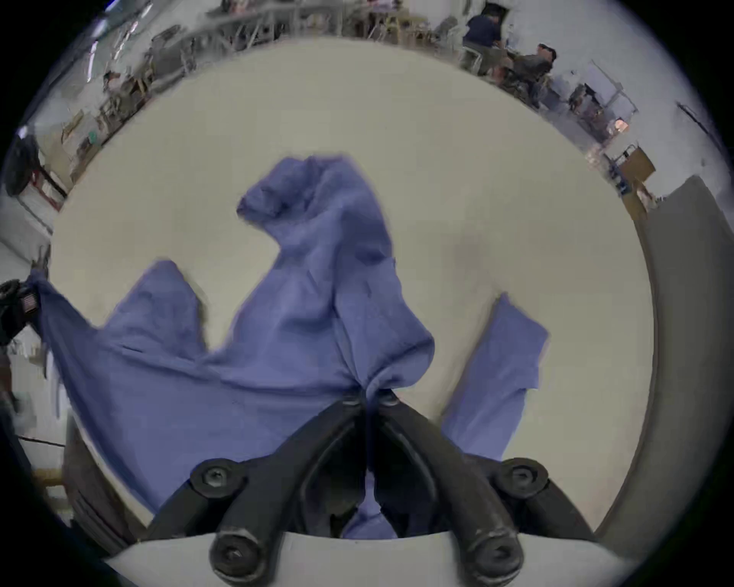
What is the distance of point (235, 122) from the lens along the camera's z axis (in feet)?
0.809

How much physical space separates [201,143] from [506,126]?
0.610 m

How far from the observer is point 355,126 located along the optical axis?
0.252 meters

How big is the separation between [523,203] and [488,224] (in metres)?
0.079

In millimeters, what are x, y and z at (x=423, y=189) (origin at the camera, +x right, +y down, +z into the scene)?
(68, -126, 238)

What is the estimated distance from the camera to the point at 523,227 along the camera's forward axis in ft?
0.788

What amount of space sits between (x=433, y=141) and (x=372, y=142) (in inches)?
3.49

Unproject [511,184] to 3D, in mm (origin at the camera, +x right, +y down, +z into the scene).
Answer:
(205, -155, 239)

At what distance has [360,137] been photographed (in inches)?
9.65

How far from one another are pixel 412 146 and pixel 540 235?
0.222 metres

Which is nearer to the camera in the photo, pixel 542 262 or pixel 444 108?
pixel 542 262

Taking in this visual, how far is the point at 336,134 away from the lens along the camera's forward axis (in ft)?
0.798

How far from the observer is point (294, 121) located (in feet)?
0.817

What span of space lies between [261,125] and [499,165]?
0.369 meters

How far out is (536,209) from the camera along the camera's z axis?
0.794 ft

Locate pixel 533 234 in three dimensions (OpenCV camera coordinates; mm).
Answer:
(236, -83, 241)

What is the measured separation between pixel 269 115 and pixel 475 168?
0.333 m

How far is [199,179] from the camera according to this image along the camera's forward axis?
209 mm

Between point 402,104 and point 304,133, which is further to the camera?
point 402,104

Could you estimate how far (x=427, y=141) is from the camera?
9.84 inches
